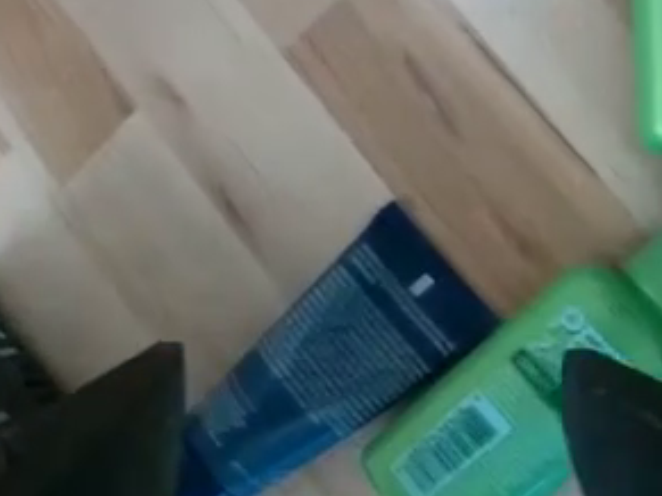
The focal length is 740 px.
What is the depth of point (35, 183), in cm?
24.2
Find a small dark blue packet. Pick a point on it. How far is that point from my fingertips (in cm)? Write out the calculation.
Where the fingertips would meet: pixel (380, 395), depth ≈ 11.0 cm
Small dark blue packet: pixel (390, 317), depth ≈ 20.1 cm
Forward = object depth − fingertip depth = 20.1 − 11.0 = 9.1 cm
Right of the fingertips ≈ 1.1 cm
Down from the fingertips ≈ -0.5 cm
Total distance = √(forward² + right² + down²) = √(9.1² + 1.1² + (-0.5)²) = 9.2 cm
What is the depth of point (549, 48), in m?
0.189
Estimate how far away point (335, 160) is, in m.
0.210
